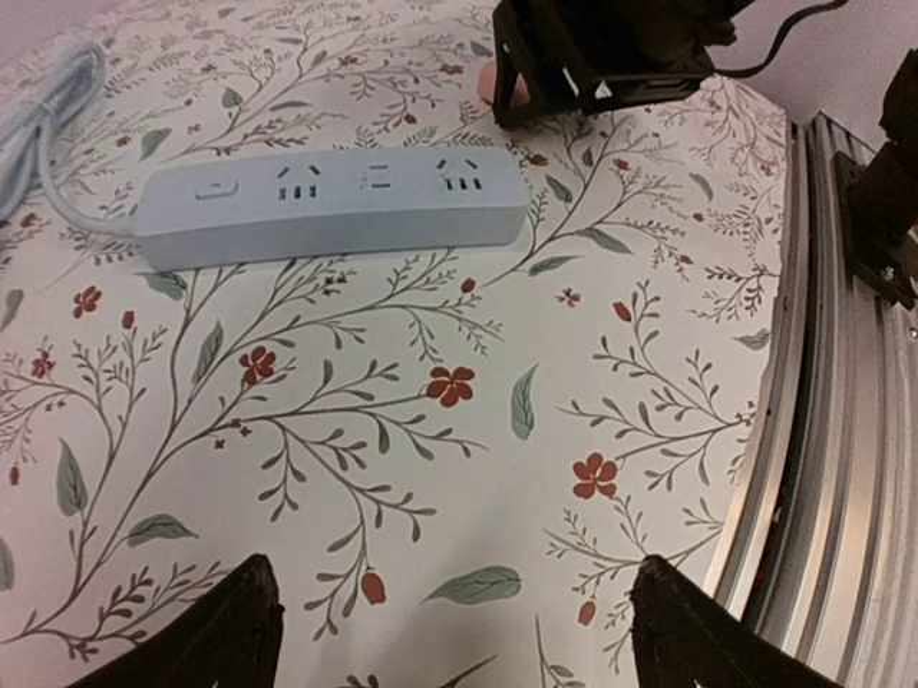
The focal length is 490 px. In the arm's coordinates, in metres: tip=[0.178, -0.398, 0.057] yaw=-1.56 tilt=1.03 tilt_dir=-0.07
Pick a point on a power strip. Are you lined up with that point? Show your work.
Power strip: pixel (383, 199)
Spot straight below the gripper: (432, 602)
Offset right in the picture ≈ -0.026 m
Offset up in the picture ≈ 0.144 m
Picture right, in the arm's axes = (cos(yaw), sin(yaw)) = (cos(-1.56), sin(-1.56)) = (0.011, -1.000)
Picture up, in the arm's axes = (-sin(yaw), cos(yaw)) = (1.000, 0.011)
Move = offset right × picture right + offset up × picture up = -0.026 × (0.011, -1.000) + 0.144 × (1.000, 0.011) = (0.144, 0.028) m
Goal = tip + move = (0.178, -0.398) + (0.144, 0.028) = (0.322, -0.370) m
Length of the move = √(0.144² + 0.028²) = 0.147 m
Lined up (within 0.02 m)? 0.147 ≥ 0.02, so no
